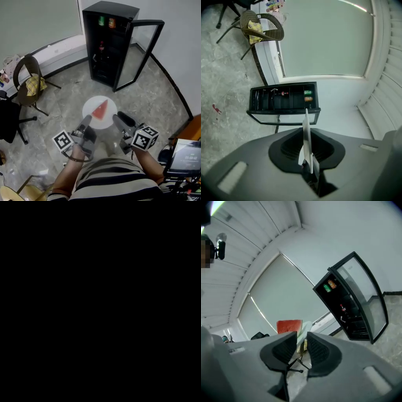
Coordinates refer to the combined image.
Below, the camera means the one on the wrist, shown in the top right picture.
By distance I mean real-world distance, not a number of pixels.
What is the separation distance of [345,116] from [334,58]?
1.608 m

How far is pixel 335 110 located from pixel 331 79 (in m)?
1.096

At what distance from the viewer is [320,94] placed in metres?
1.341

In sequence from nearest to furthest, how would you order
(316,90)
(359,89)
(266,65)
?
1. (316,90)
2. (266,65)
3. (359,89)

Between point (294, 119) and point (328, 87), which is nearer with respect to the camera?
point (294, 119)

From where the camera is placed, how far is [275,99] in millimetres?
1021

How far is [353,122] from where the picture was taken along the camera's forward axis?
1.339 metres

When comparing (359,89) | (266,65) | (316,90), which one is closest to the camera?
(316,90)

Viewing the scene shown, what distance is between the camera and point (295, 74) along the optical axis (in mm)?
1242

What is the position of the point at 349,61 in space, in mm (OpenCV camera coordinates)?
(1022, -848, 915)

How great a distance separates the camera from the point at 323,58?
0.970m

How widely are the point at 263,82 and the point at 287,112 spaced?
0.987m

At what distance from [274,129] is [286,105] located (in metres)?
1.012

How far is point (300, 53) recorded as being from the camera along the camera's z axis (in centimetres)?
93.2

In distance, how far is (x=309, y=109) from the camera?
26.66 inches

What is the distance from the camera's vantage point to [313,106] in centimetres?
74.8

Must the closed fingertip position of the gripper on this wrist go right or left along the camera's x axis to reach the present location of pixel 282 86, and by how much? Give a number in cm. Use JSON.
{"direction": "left", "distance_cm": 27.7}

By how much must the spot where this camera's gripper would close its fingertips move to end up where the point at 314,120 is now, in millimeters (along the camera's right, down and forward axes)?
(174, 256, 748)

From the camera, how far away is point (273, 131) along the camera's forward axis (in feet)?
4.693

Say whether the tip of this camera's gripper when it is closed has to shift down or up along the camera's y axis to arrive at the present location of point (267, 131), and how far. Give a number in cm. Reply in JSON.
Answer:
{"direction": "down", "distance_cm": 65.2}

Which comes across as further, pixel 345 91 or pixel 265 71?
pixel 345 91

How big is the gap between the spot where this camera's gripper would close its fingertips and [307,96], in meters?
0.732

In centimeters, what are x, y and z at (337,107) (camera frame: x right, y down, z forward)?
(117.0, 22.7, 171.0)

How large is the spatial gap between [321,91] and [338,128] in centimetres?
109.4

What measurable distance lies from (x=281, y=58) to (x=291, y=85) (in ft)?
2.418

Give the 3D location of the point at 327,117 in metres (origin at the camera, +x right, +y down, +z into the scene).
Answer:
(0.756, 0.492, 1.598)

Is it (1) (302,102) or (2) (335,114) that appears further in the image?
(2) (335,114)
